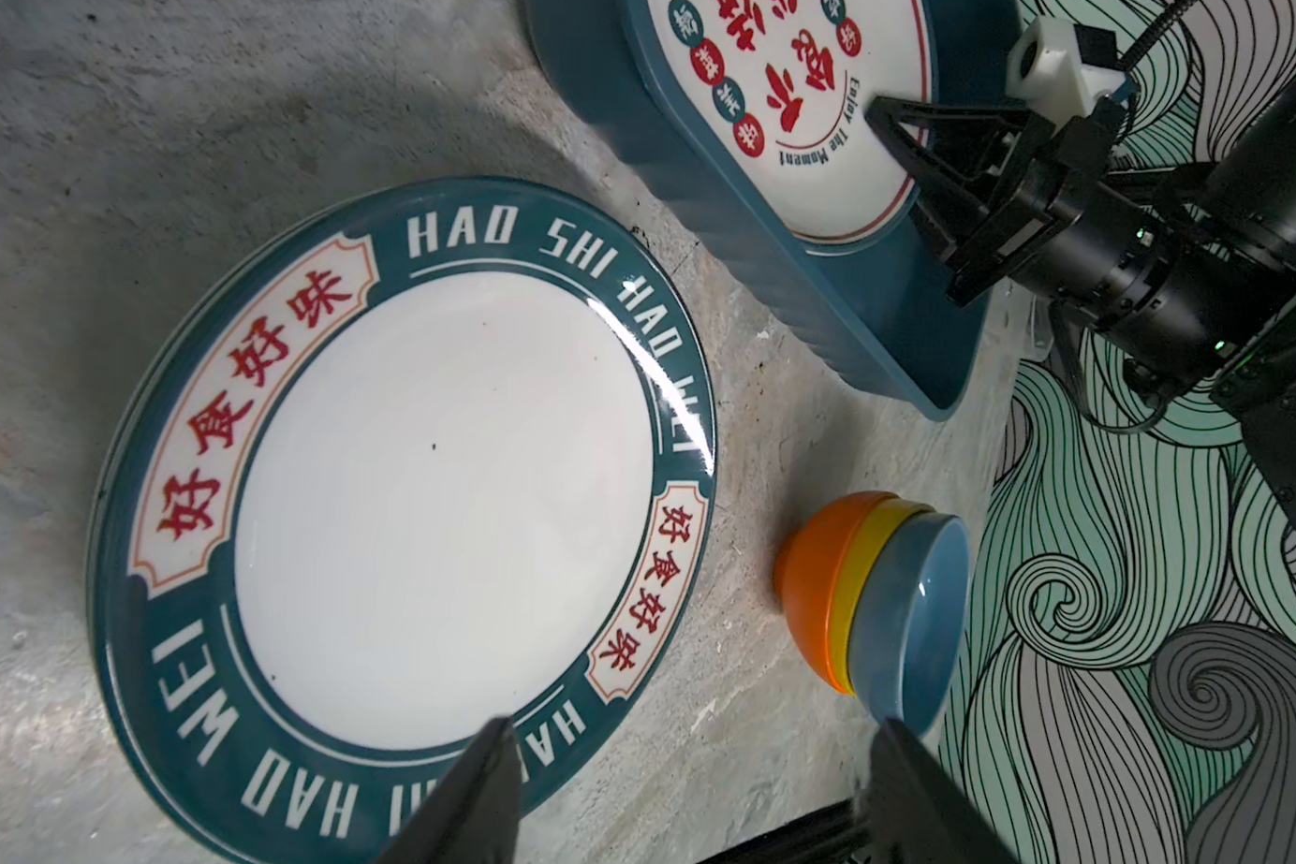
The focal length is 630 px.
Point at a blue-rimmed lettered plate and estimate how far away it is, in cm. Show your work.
Pixel: (433, 508)
Edges: (89, 639), (713, 403)
Apparent span = sqrt((713 - 89)^2 + (639 - 403)^2) = 667 px
True span: about 19.9 cm
Distance = focal length * true span / apparent span = 630 * 19.9 / 667 = 18.8 cm
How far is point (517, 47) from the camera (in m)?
0.222
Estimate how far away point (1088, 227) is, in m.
0.291
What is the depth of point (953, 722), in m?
0.782
